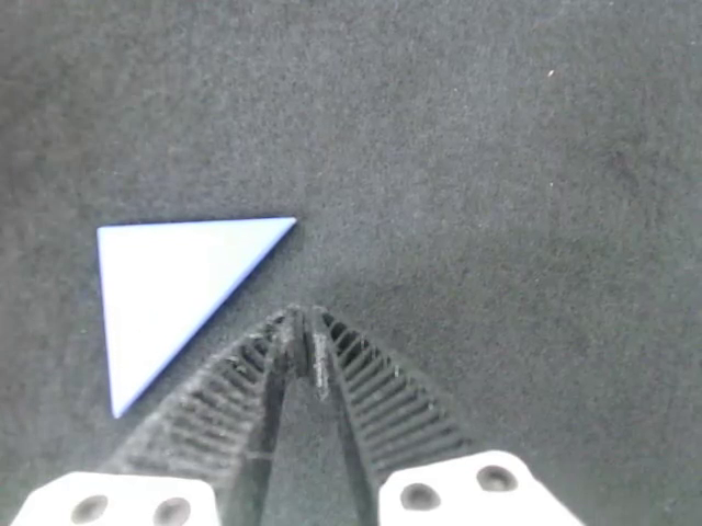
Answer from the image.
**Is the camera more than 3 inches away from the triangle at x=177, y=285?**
Yes

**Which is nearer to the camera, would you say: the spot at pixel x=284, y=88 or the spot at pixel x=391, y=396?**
The spot at pixel x=391, y=396

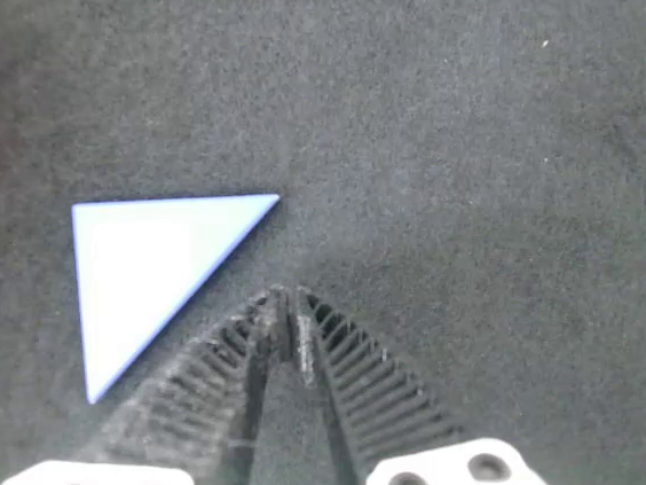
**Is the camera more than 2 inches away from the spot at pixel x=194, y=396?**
Yes

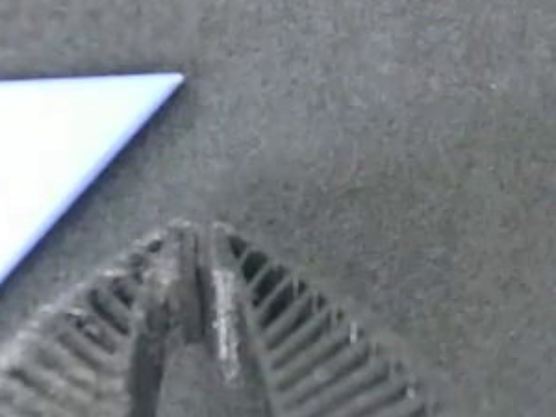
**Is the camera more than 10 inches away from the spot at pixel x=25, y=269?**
No

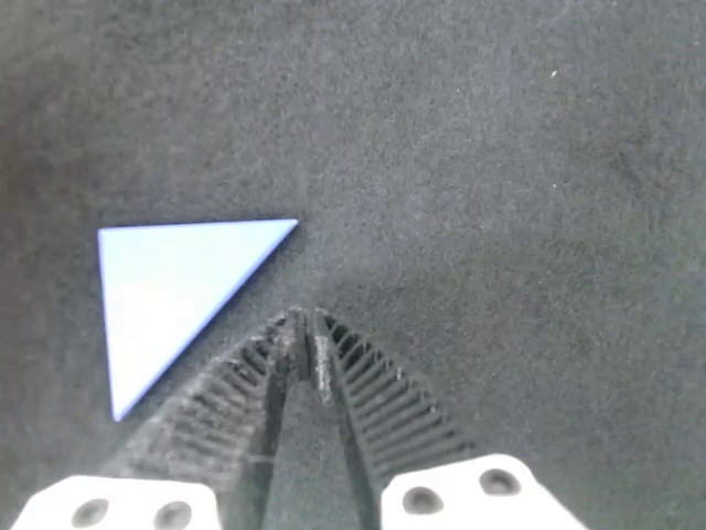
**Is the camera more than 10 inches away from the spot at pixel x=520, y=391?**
No

